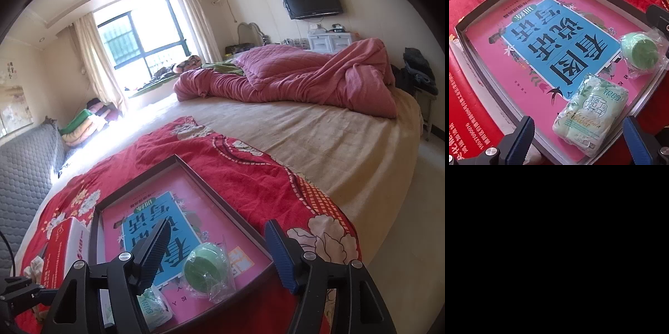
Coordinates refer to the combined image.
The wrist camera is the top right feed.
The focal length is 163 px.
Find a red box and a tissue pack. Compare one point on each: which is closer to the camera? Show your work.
Red box: pixel (457, 102), depth ~ 11.1 cm
Tissue pack: pixel (590, 116), depth ~ 15.6 cm
Comparison: 11.1 < 15.6
Closer: red box
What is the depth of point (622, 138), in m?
0.18
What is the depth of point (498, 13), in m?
0.25
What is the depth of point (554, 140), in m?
0.17
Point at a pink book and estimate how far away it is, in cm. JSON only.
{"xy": [539, 2], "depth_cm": 26.5}
